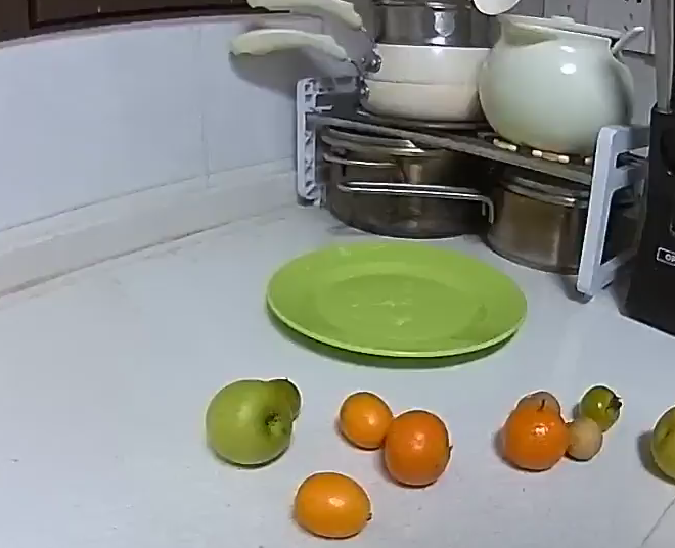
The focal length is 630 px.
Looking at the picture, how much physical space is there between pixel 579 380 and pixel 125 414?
334 millimetres

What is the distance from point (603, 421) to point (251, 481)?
0.759 ft

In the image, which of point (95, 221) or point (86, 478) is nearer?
point (86, 478)

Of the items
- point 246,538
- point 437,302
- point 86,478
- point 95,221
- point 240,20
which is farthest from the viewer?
point 240,20

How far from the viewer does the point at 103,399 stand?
1.362ft

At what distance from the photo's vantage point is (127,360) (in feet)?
1.524

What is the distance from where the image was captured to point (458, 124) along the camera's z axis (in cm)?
65.8

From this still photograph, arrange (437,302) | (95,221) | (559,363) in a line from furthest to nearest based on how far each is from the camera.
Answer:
(95,221) → (437,302) → (559,363)

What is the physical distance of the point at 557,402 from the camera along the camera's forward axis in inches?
15.26

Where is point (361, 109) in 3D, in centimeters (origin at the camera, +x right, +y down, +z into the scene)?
(3.0, -19.9, 74.5)

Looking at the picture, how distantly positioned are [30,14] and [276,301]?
0.426 m

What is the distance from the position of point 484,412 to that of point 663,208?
0.273m

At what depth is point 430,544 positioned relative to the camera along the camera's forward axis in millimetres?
300

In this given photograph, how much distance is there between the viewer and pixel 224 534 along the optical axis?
0.304m

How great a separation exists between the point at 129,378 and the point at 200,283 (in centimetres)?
17.2

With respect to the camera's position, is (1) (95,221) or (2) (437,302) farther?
(1) (95,221)

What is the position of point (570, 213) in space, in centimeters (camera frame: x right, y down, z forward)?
(23.8, -6.8, 61.6)

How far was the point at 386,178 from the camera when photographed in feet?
2.269

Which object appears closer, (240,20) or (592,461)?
(592,461)

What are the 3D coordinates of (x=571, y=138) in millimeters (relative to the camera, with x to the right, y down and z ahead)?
(217, -132, 554)

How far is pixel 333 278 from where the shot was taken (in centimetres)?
59.6

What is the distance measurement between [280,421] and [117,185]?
1.366 ft

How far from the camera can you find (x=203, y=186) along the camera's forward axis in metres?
0.732
